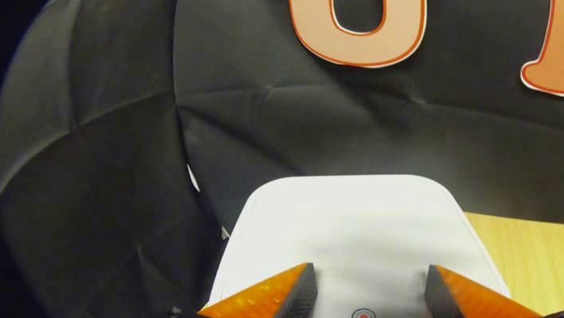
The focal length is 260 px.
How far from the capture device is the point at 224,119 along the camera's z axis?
0.707m

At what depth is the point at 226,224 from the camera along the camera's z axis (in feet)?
2.929

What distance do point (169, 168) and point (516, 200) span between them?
3.142ft

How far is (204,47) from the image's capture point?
0.606 meters

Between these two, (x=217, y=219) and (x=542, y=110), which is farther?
(x=217, y=219)

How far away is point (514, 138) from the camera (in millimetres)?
345

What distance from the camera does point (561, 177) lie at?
0.305m

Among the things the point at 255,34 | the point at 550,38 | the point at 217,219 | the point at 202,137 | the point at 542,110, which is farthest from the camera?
the point at 217,219

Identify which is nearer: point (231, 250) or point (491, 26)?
point (231, 250)

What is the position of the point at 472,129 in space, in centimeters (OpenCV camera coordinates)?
(37.0, -7.2, 39.5)

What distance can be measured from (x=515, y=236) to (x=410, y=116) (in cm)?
47.4

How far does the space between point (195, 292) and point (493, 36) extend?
1.132m

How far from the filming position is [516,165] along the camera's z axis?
1.220 feet

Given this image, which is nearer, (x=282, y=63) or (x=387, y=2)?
(x=387, y=2)

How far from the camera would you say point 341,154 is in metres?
0.632

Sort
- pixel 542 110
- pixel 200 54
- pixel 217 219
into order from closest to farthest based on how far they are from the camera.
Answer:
pixel 542 110, pixel 200 54, pixel 217 219

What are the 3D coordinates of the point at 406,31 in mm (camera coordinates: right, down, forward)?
(201, -265, 361)

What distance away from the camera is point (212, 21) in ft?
1.843

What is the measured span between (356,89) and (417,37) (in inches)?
7.21

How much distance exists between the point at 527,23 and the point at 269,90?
1.919ft

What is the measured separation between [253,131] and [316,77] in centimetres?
25.5

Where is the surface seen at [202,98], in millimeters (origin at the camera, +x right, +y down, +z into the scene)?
(-236, -188, 683)

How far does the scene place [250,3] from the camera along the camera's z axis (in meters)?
0.512
